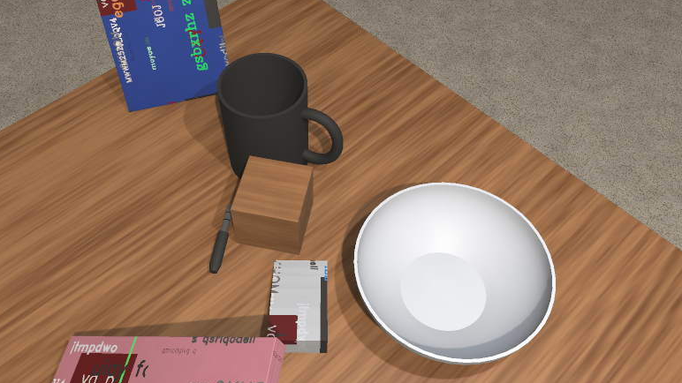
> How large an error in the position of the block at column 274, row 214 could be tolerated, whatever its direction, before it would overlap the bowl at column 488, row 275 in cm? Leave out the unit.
4.8
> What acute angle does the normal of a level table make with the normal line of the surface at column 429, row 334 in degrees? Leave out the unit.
34
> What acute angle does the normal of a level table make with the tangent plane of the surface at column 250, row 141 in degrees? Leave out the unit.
0
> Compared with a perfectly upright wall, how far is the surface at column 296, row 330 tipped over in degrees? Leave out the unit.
72
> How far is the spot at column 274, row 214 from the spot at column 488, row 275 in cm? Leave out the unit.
18.5
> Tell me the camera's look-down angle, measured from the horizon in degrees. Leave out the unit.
56
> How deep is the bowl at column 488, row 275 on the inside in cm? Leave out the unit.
4.6
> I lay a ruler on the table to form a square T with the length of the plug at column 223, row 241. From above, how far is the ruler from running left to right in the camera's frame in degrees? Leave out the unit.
4
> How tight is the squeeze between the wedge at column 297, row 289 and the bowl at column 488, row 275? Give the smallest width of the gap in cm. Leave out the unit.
3.3
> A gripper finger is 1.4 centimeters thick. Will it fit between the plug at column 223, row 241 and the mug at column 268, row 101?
yes
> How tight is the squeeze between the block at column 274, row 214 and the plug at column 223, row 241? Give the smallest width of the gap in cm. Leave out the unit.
0.8
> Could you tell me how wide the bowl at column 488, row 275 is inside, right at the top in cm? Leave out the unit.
14.7
